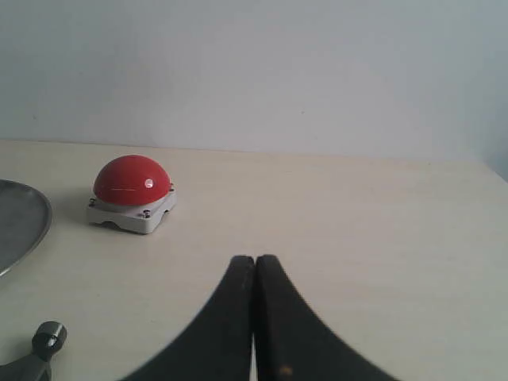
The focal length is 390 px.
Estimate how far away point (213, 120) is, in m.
0.670
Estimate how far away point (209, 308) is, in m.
0.086
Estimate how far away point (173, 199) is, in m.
0.515
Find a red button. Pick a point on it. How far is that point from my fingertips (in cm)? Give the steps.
Where the fingertips would meet: at (257, 285), depth ≈ 12.0 cm
Red button: at (132, 178), depth ≈ 45.7 cm
Forward = object depth − fingertip depth = 45.7 − 12.0 = 33.7 cm
Right of the fingertips ≈ -14.1 cm
Down from the fingertips ≈ -3.0 cm
Straight-line distance = √(forward² + right² + down²) = √(33.7² + (-14.1)² + (-3.0)²) = 36.7 cm
